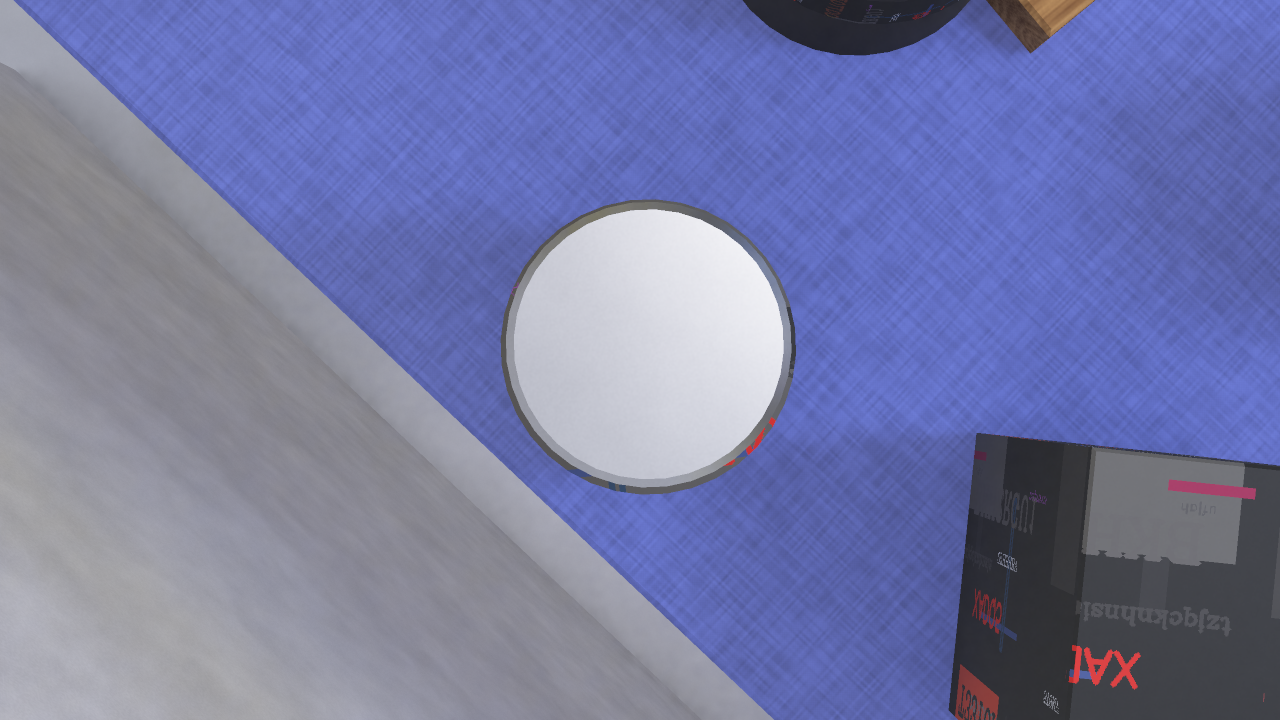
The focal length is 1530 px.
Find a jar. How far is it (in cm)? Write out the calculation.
Location: (648, 346)
Opposite edges: (582, 478), (714, 215)
Size in pixels = sqrt((714 - 582)**2 + (478 - 215)**2) = 294 px
Physical size ~ 6.8 cm
Distance from the camera = focal length * physical size / size in pixels = 1530 * 6.8 / 294 = 35.4 cm
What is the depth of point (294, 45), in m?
0.462
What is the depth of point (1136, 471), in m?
0.340
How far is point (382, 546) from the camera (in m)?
0.816
